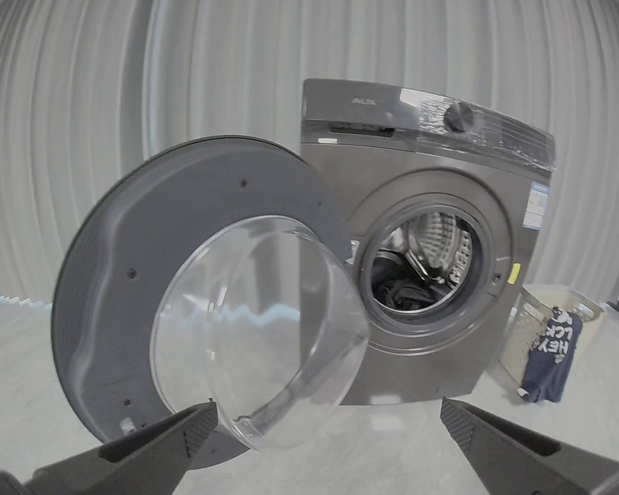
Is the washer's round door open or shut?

The washer's round door is wide open.

Please give distance of the open door at (205,301) from the point at (270,494).

About 554 mm

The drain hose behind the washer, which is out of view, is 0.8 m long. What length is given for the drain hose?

0.8 m

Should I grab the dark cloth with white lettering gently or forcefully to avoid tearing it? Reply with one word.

Gently

The open door at (205,301) and the point at (307,103): how much farther off is the second one?

About 203 mm

Tell me the distance between the camera and the point at (515,220).

About 436 mm

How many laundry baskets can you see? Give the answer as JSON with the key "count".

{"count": 1}

How far back from the lens is the point at (270,494)?

About 370 mm

